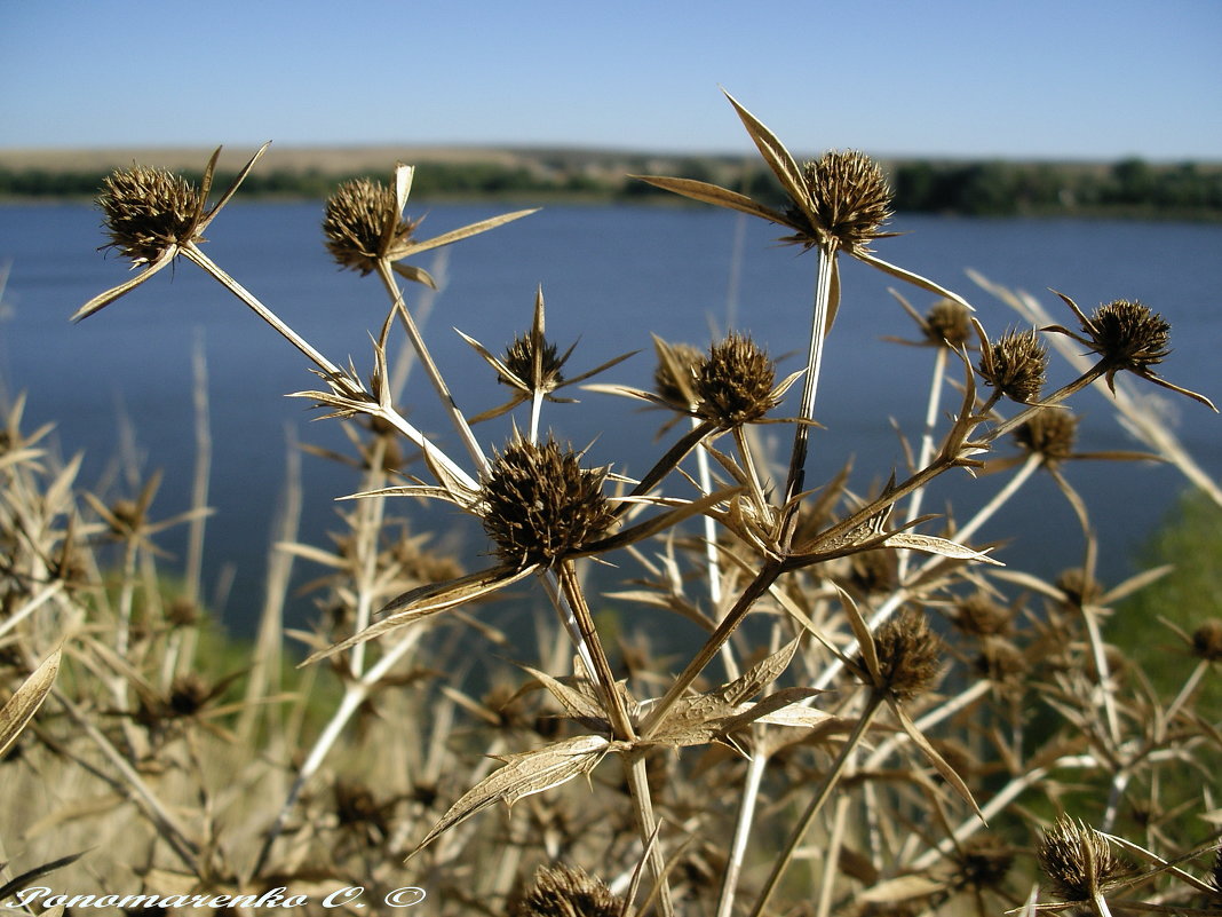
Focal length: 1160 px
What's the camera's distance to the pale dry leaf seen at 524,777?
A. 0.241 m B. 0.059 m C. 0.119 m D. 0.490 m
C
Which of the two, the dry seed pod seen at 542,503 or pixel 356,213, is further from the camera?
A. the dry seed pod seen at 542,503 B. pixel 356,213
B
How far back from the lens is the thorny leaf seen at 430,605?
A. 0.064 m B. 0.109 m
B
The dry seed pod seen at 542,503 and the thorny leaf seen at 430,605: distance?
0.016 m
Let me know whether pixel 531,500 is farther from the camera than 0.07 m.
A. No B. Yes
B
